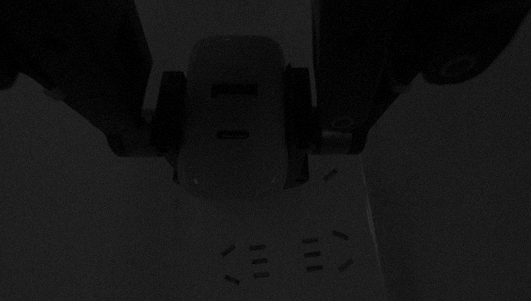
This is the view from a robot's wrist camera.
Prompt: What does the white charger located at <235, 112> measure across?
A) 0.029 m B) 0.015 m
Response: A

